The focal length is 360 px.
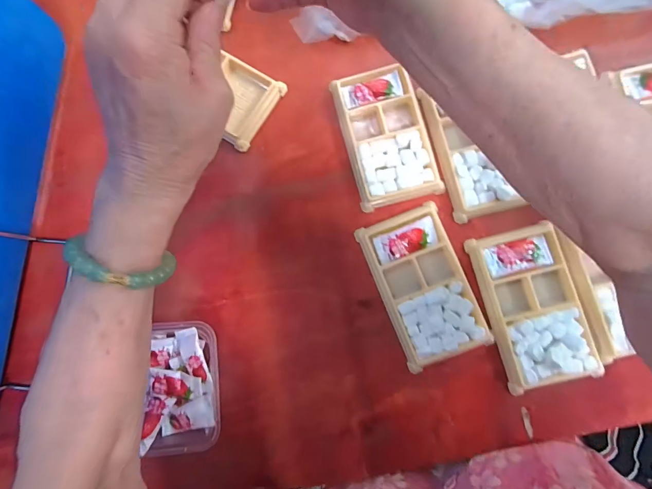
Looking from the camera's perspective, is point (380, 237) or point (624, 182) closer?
point (624, 182)

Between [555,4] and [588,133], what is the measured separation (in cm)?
24.7

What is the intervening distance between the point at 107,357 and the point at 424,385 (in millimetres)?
252

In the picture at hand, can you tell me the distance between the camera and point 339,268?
0.340 m

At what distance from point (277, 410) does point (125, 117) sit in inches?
10.63

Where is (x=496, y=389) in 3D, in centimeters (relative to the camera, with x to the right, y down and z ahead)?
(15.2, 12.9, 31.8)

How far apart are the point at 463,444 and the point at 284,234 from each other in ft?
0.816

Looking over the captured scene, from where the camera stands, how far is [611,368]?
304 millimetres

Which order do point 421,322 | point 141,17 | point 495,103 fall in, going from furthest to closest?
point 421,322 > point 495,103 > point 141,17

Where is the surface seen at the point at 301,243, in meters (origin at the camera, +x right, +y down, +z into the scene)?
(-0.024, -0.001, 0.346)

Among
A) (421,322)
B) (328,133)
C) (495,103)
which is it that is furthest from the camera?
(328,133)

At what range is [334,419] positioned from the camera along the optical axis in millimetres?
323

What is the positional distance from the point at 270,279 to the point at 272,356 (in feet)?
0.239

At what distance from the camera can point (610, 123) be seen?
171 mm

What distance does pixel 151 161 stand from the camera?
0.183 m

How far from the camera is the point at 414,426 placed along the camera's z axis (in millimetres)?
317

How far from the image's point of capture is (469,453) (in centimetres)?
31.2

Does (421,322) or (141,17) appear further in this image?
(421,322)

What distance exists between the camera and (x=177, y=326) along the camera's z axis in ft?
1.029

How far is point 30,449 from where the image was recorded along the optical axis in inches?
8.07

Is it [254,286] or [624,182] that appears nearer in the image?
[624,182]

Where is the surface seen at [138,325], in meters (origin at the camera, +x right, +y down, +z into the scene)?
(-0.114, 0.050, 0.217)

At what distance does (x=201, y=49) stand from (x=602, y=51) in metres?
0.379
